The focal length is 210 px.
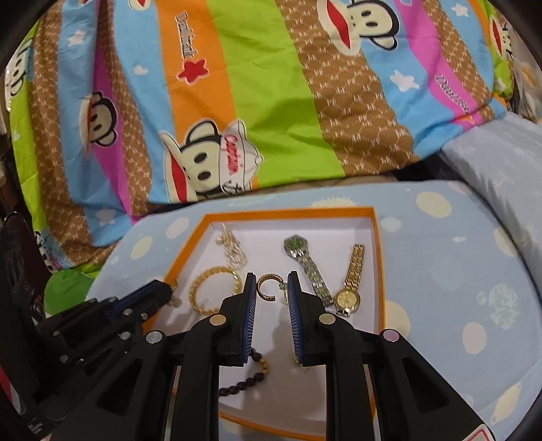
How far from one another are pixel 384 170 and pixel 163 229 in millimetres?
397

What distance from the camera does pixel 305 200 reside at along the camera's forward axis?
278mm

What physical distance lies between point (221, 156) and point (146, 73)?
0.287m

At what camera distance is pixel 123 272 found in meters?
0.280

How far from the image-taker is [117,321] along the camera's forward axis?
0.320ft

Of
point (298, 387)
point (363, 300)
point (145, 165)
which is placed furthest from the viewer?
point (145, 165)

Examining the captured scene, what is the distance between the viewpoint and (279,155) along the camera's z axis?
373 millimetres

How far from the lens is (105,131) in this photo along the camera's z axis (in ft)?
1.379

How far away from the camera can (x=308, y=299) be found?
9.4 centimetres

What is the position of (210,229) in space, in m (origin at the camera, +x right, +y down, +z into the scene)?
(-0.082, 0.001, 0.273)

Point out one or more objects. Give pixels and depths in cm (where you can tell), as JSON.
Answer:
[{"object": "orange tray", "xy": [378, 258], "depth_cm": 15.7}, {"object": "plain blue pillow", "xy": [501, 183]}, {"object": "gold hoop earring", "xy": [268, 287]}]

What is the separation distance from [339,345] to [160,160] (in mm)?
478

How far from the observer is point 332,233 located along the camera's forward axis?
0.734ft

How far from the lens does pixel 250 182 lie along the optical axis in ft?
1.219

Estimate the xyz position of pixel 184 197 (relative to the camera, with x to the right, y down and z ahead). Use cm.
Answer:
(-18.5, -6.4, 41.2)

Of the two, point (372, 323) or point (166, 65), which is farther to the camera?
point (166, 65)

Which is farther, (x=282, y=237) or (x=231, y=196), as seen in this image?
(x=231, y=196)

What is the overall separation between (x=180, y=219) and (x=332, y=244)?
254mm
